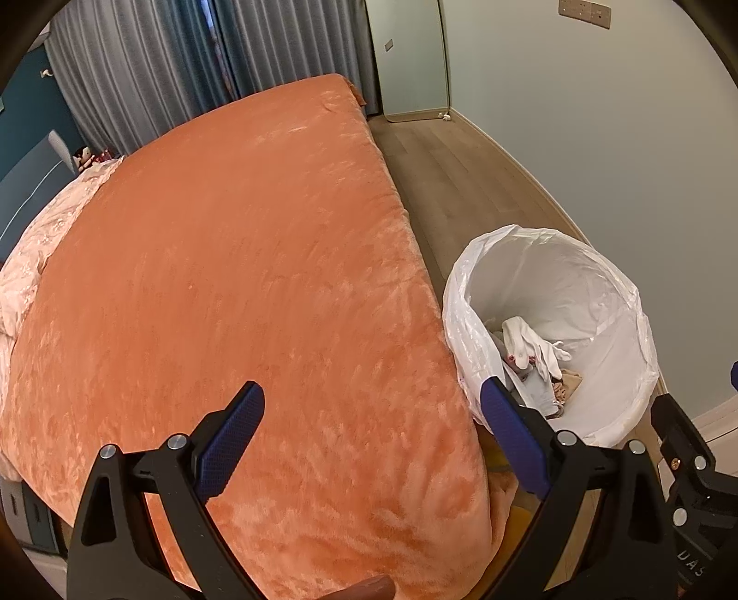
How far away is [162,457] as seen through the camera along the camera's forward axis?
55 mm

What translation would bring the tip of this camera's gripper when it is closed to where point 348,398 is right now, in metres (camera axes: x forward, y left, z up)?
(0.110, 0.019, -0.052)

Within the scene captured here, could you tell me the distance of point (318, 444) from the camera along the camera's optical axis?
218 mm

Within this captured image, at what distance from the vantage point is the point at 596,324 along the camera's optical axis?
28.8 centimetres

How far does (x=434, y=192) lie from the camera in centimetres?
115.1

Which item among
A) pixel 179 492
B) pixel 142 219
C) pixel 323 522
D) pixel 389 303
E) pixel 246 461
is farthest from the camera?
pixel 142 219

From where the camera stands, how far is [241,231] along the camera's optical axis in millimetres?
395

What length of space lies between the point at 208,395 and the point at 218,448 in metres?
0.229

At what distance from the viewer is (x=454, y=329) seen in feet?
0.725

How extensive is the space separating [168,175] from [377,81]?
154.0 cm

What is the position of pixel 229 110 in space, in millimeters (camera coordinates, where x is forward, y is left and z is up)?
(958, 638, 860)

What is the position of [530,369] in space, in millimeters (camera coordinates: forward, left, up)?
(301, -197, -85)

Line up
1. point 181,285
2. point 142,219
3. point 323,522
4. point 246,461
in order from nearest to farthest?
1. point 323,522
2. point 246,461
3. point 181,285
4. point 142,219

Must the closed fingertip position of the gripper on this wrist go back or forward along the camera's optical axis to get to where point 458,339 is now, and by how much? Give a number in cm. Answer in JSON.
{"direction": "forward", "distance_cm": 8.6}

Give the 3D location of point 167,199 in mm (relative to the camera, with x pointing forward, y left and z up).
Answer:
(534, 496, 246)

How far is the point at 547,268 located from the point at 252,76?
1986 millimetres

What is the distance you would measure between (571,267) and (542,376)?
0.466 ft

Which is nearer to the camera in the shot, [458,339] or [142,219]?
[458,339]

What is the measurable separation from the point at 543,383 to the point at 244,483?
34.7 cm

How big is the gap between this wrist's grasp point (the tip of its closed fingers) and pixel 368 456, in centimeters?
12.2

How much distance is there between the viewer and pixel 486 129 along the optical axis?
131.8 cm

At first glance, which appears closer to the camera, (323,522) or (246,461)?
(323,522)

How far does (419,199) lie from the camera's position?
112.7cm

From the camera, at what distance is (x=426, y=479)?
194 mm

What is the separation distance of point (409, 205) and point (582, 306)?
0.902 metres

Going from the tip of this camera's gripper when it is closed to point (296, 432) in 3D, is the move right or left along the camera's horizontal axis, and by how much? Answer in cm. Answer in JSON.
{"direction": "left", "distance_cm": 6.4}

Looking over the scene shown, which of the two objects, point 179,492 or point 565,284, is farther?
point 565,284
